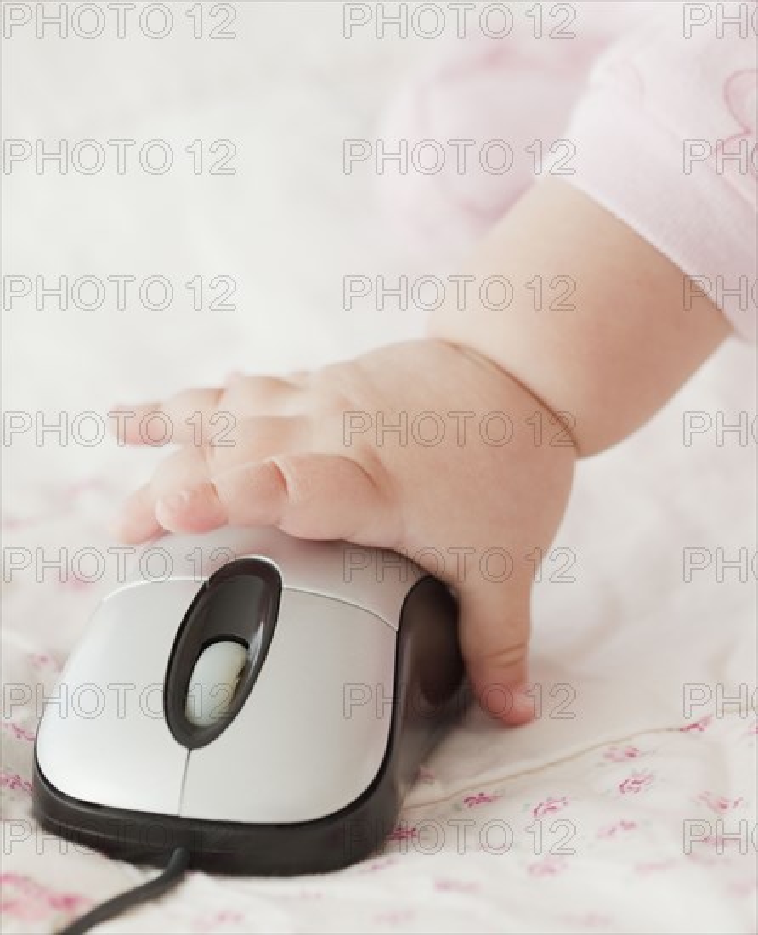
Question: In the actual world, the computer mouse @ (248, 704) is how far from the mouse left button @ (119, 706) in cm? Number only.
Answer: 2.0

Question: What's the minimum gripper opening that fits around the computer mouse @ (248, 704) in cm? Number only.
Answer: 6.8

